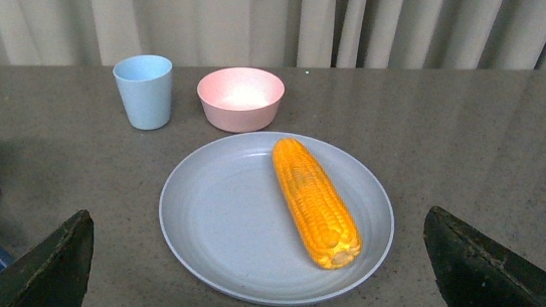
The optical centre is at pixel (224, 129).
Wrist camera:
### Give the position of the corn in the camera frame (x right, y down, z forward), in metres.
(0.088, 0.089, 0.332)

